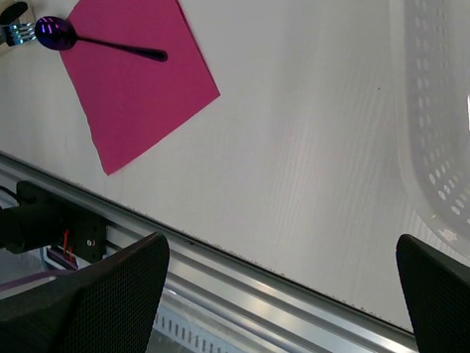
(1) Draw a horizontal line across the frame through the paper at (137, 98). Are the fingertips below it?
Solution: yes
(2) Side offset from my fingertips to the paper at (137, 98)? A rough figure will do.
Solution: left 169 mm
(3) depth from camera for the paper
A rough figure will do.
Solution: 441 mm
